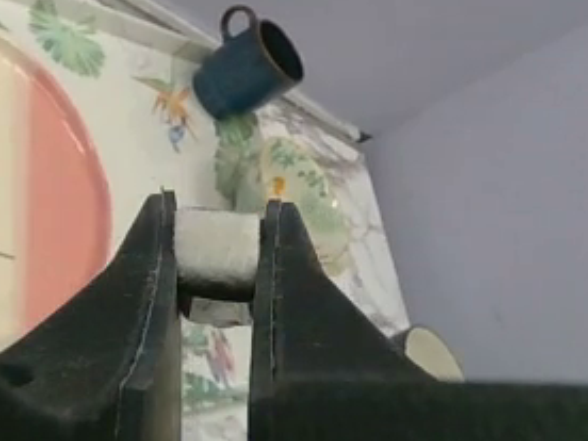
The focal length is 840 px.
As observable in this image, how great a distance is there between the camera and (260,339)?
9.0 centimetres

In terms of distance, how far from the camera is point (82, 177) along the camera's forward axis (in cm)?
52.8

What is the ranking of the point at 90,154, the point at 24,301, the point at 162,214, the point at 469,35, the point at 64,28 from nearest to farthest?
the point at 162,214 < the point at 24,301 < the point at 90,154 < the point at 64,28 < the point at 469,35

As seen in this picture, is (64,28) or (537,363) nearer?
(64,28)

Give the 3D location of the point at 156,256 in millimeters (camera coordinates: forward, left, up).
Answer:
(115, 19, -5)

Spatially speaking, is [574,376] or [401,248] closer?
[574,376]

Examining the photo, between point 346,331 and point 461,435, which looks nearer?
point 461,435

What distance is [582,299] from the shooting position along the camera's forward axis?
2.708 feet

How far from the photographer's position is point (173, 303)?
0.100 metres

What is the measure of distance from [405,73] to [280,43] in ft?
0.799

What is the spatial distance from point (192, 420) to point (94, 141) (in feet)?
1.797

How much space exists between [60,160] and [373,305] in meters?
0.397

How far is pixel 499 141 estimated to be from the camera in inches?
36.21

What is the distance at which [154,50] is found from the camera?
0.687m

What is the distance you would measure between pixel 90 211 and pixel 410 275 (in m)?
0.499

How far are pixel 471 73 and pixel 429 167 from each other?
0.117 meters

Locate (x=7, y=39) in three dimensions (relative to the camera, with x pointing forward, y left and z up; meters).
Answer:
(0.512, 0.182, 0.114)

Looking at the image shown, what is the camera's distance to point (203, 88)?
70.7cm

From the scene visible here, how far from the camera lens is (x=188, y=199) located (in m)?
0.632

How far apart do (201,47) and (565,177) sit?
40.2 cm

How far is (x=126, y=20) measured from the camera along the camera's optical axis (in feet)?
2.103

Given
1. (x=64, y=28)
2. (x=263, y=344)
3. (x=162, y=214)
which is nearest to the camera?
(x=263, y=344)

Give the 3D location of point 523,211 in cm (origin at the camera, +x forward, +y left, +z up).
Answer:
(88.5, -23.9, 1.1)
